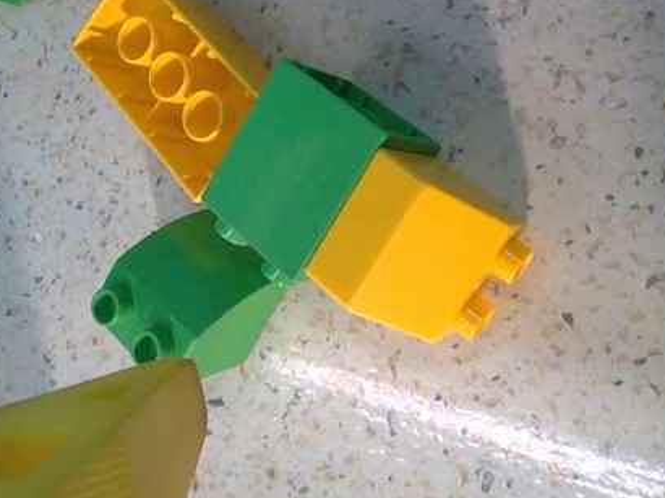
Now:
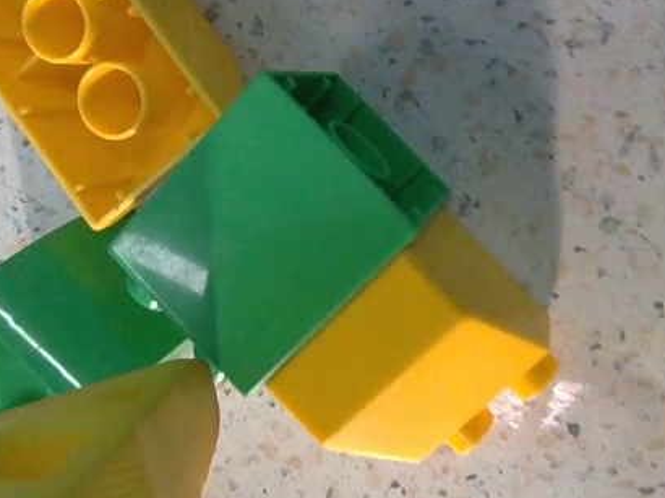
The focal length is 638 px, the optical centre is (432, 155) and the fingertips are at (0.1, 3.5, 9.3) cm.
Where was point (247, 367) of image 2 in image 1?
[293, 256]
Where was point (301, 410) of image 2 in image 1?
[330, 283]
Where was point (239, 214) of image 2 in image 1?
[276, 151]
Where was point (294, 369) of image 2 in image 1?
[322, 252]
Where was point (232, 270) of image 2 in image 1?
[275, 189]
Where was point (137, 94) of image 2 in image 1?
[217, 107]
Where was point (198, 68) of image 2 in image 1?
[252, 80]
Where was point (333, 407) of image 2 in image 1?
[351, 275]
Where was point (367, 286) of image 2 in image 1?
[361, 176]
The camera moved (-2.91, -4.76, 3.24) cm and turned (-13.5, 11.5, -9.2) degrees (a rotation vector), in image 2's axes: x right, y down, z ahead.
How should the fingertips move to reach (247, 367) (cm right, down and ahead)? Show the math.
In image 1: (293, 256)
Lens distortion: small
With the camera's turn undone = (293, 256) rotated by (13.5, -11.5, 9.2) degrees = (149, 71)
Parallax in y = 71 - 367 = -296 px
Pixels from centre = 71 - 155 = -84 px
Depth = (focal length * move down - pixels from centre * move ahead) / parallax = (638 * (-4.76) - (-84) * 3.24) / (-296) = (-3036.88 - (-272.16)) / (-296) = -2764.72 / (-296) = 9.3 cm
Right of the camera = (x - centre x) * depth / focal length = (247 - 432) * 9.3 / 638 = -2.7 cm
Down from the camera = (y - centre y) * depth / focal length = (367 - 155) * 9.3 / 638 = 3.1 cm
Offset = (right, down, depth) - fingertips = (-2.7, 3.1, 9.3) - (0.1, 3.5, 9.3) = (-2.8, -0.4, 0.0) cm
Between the fingers? maybe
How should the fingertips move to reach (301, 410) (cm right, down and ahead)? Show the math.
In image 1: (330, 283)
Lens distortion: small
With the camera's turn undone = (330, 283) rotated by (13.5, -11.5, 9.2) degrees = (187, 105)
Parallax in y = 105 - 410 = -305 px
Pixels from centre = 105 - 155 = -50 px
Depth = (focal length * move down - pixels from centre * move ahead) / parallax = (638 * (-4.76) - (-50) * 3.24) / (-305) = (-3036.88 - (-162)) / (-305) = -2874.88 / (-305) = 9.4 cm
Right of the camera = (x - centre x) * depth / focal length = (301 - 432) * 9.4 / 638 = -1.9 cm
Down from the camera = (y - centre y) * depth / focal length = (410 - 155) * 9.4 / 638 = 3.8 cm
Offset = (right, down, depth) - fingertips = (-1.9, 3.8, 9.4) - (0.1, 3.5, 9.3) = (-2.0, 0.3, 0.1) cm
Between the fingers? maybe
